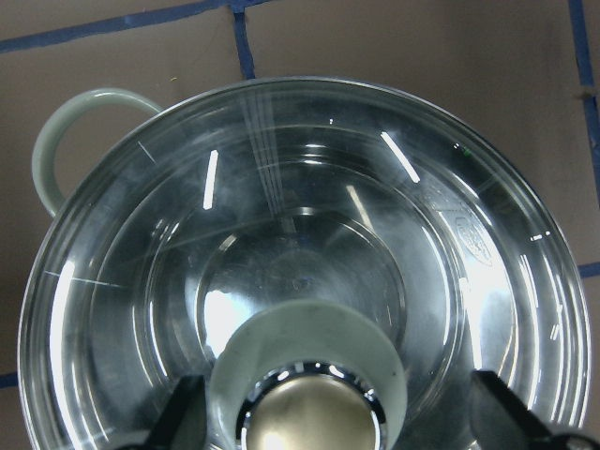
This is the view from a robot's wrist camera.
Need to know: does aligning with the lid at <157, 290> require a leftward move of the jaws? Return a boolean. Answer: true
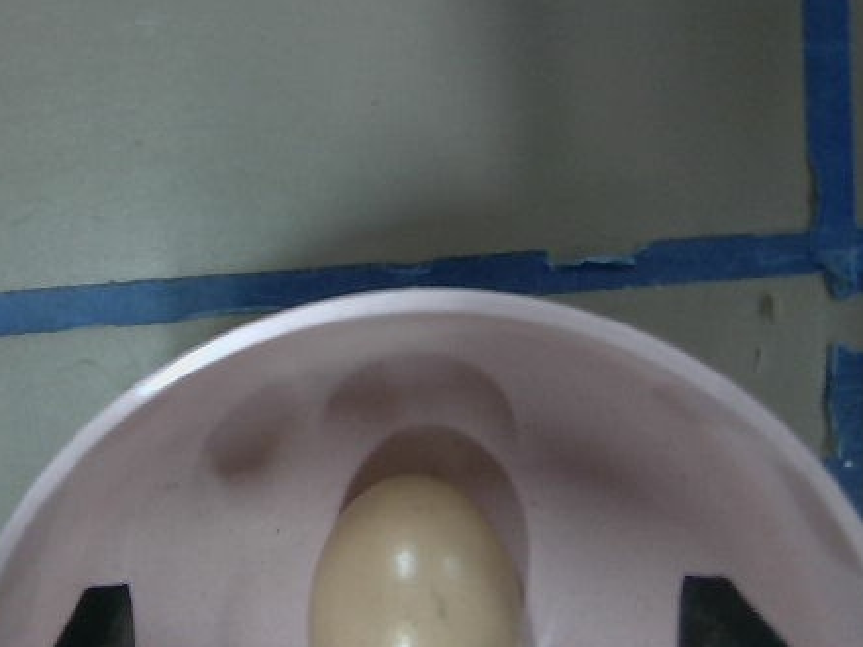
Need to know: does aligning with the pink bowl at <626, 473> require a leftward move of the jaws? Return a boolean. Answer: false
